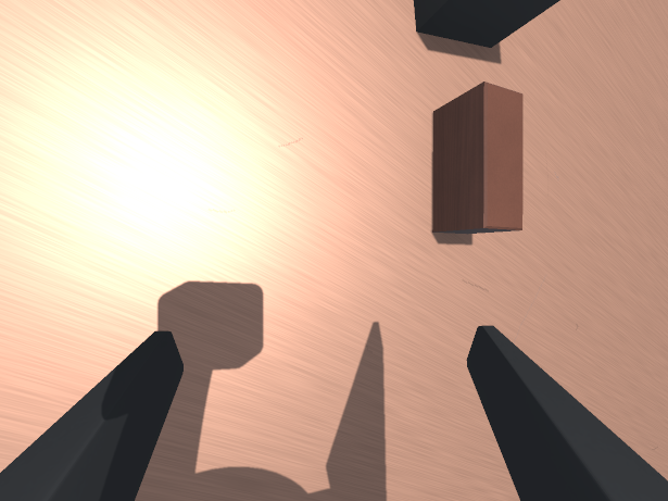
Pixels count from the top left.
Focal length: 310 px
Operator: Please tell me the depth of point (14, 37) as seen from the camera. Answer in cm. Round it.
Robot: That's 10 centimetres.
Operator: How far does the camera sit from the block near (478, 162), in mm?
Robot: Its depth is about 143 millimetres.
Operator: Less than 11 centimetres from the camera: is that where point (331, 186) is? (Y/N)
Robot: N.
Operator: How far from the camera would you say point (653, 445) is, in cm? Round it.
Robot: 27 centimetres.
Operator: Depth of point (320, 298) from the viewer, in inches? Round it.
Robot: I'd estimate 6 inches.
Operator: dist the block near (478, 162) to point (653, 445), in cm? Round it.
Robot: I'd say 31 centimetres.
